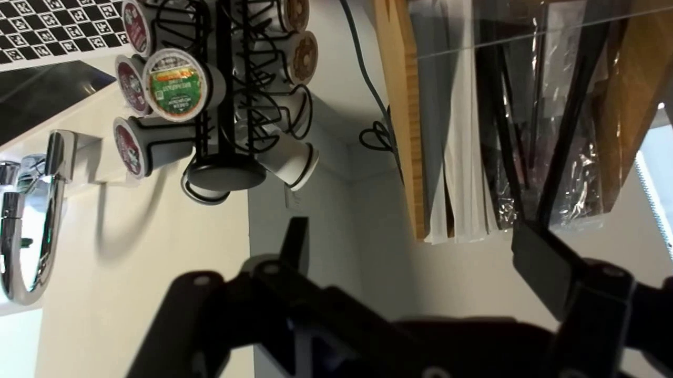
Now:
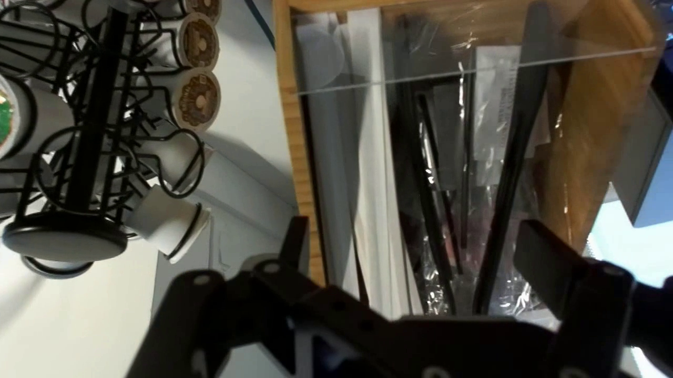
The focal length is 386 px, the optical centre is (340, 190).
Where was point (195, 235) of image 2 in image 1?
[311, 169]
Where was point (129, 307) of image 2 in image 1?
[230, 234]
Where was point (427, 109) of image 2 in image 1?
[504, 58]
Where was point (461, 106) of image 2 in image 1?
[534, 54]
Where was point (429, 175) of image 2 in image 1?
[505, 112]
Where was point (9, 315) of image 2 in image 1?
[128, 244]
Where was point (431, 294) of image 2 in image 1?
[502, 206]
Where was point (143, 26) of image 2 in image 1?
out of view
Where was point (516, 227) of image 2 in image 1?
[575, 150]
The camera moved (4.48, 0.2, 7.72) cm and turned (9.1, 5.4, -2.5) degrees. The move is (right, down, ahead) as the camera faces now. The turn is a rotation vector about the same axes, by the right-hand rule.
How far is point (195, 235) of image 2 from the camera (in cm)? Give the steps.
In image 1: (311, 169)
Lens distortion: small
With the camera's turn undone = (311, 169) rotated by (-9.1, -5.4, 2.5) degrees = (273, 229)
Parallax in x = 273 - 195 = 78 px
Pixels from centre = 273 - 340 = -67 px
Depth = (focal length * move right - pixels from centre * move ahead) / parallax = (386 * 4.48 - (-67) * 7.72) / 78 = (1729.28 - (-517.24)) / 78 = 2246.52 / 78 = 28.8 cm
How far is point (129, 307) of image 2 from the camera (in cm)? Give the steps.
In image 1: (230, 234)
Lens distortion: small
With the camera's turn undone = (230, 234) rotated by (-9.1, -5.4, 2.5) degrees = (182, 294)
Parallax in x = 182 - 129 = 53 px
Pixels from centre = 182 - 340 = -158 px
Depth = (focal length * move right - pixels from centre * move ahead) / parallax = (386 * 4.48 - (-158) * 7.72) / 53 = (1729.28 - (-1219.76)) / 53 = 2949.04 / 53 = 55.6 cm
